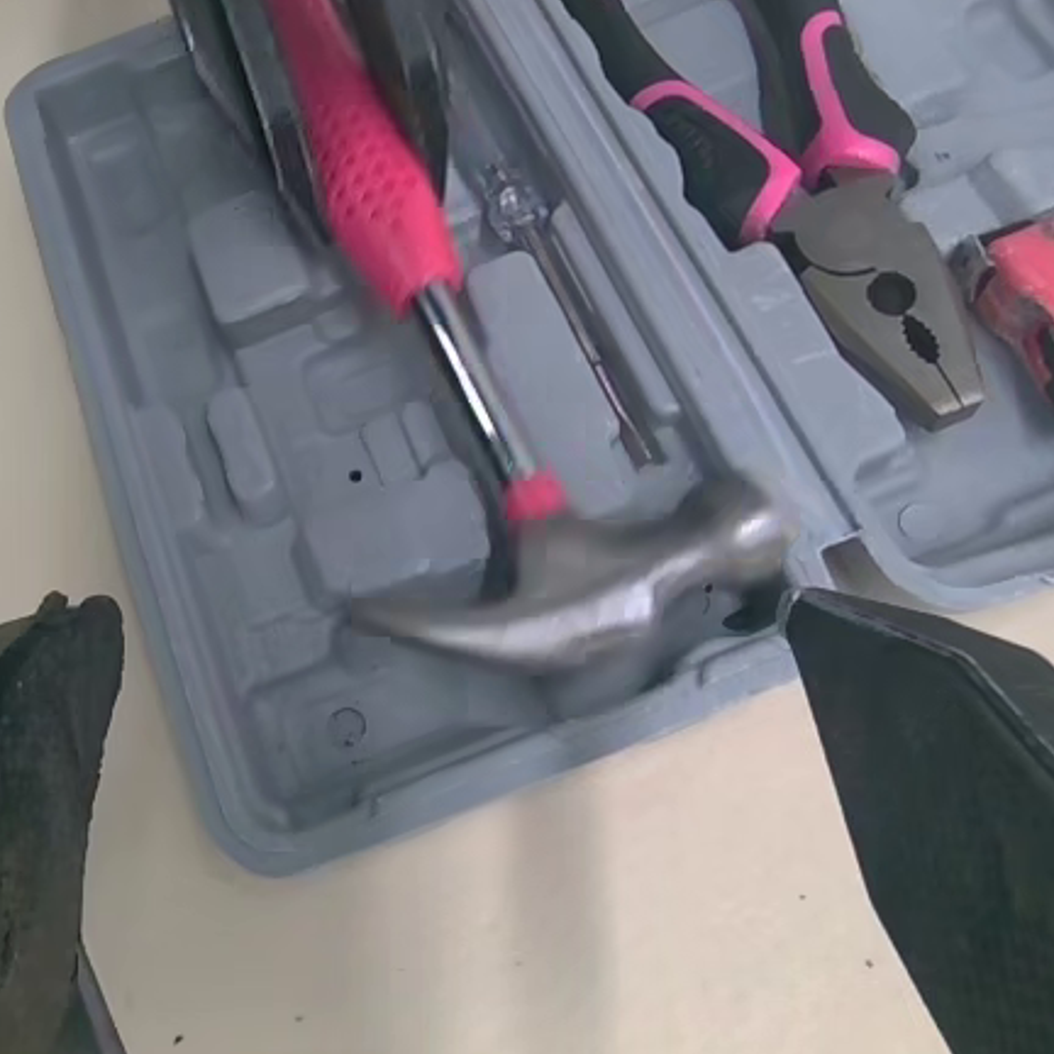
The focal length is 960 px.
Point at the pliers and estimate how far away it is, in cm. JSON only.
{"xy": [816, 196], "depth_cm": 19.9}
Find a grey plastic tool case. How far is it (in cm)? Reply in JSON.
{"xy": [279, 440], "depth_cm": 20.4}
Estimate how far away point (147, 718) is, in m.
0.210
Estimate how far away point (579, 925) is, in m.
0.185
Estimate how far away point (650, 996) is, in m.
0.180
